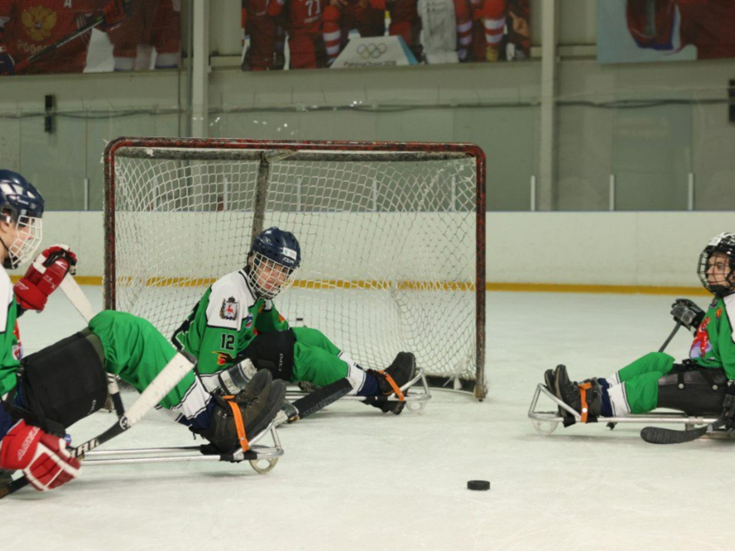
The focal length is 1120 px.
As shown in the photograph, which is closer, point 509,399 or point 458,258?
point 509,399

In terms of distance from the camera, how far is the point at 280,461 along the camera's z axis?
3.23 metres

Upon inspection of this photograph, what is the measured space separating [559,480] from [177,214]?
5.22 metres

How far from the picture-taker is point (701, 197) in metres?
10.2

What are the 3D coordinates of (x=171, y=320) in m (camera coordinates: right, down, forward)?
(-1.07, 0.25, 6.03)

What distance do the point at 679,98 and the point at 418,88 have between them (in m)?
3.04

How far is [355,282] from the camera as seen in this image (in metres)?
8.59

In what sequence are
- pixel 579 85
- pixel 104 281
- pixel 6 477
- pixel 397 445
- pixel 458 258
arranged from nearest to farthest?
pixel 6 477
pixel 397 445
pixel 104 281
pixel 458 258
pixel 579 85

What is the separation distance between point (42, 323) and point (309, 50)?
21.0ft

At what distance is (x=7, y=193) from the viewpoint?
8.43 ft

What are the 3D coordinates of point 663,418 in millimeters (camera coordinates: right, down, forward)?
(925, 449, 3546)

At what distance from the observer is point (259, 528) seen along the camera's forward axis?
2454mm

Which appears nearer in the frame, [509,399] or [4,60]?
[509,399]

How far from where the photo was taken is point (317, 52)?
1254 centimetres

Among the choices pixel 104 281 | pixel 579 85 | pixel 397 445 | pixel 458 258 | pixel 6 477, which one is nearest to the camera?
pixel 6 477

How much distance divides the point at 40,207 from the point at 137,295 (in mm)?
2542

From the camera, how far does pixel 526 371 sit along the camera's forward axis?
5.27 m

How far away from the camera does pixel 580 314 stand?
7951 millimetres

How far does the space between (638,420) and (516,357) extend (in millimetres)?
2239

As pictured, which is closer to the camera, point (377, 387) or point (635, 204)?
point (377, 387)

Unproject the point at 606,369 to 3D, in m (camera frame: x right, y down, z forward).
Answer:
(1.10, 0.43, 5.23)

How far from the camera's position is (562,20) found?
12.2 m

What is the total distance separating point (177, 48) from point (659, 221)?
5.99 meters
